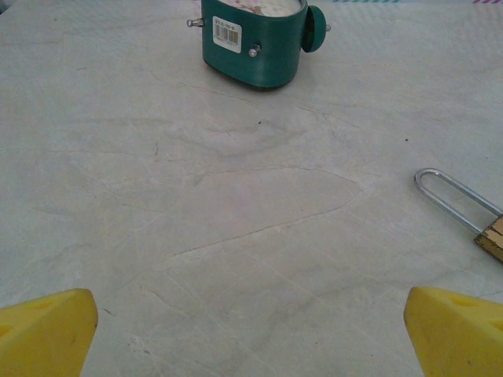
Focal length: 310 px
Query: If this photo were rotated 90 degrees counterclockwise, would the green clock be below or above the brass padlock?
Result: Below.
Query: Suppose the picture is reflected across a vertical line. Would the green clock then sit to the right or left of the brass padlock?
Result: Right.
